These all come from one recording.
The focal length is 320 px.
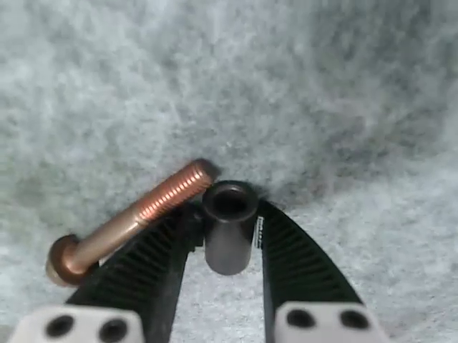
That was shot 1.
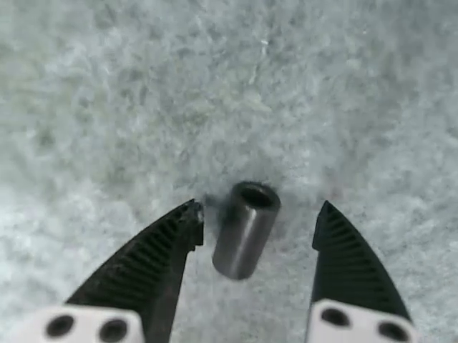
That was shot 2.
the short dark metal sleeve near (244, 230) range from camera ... 11.2 centimetres
